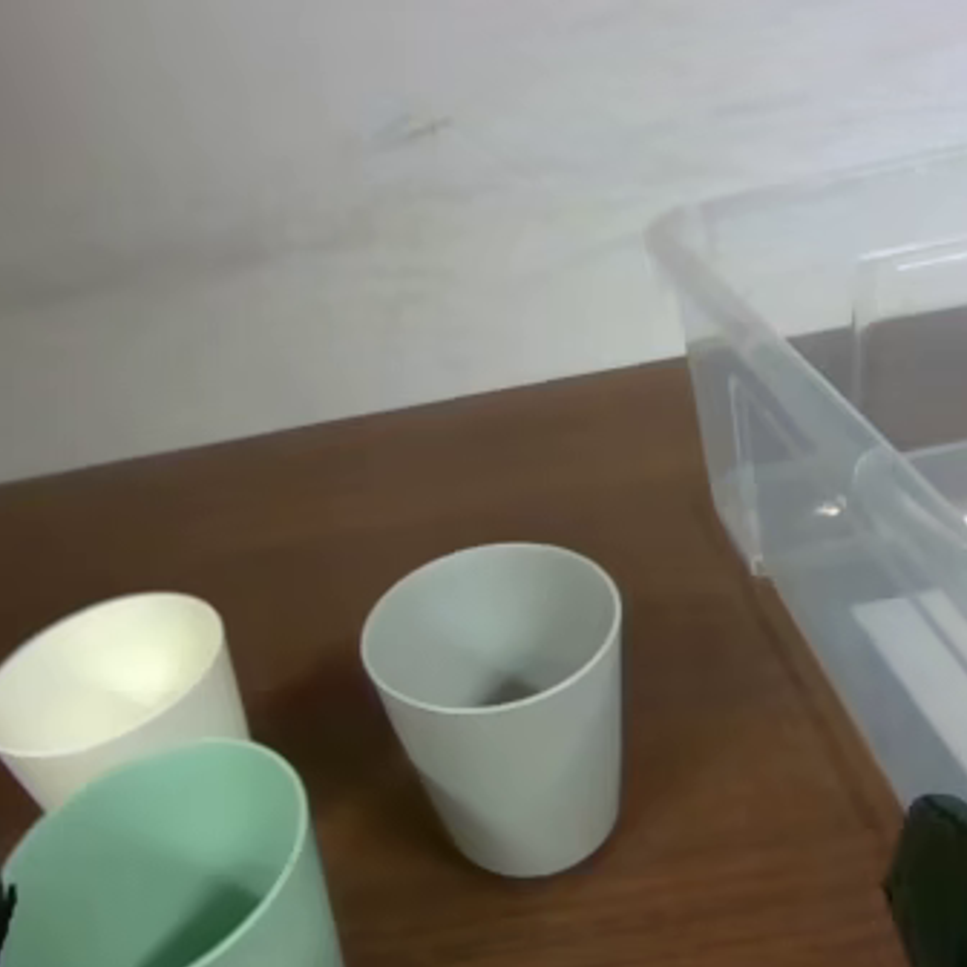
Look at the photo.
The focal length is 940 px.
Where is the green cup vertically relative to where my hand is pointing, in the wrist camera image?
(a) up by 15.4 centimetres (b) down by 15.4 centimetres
b
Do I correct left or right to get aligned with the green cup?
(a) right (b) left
b
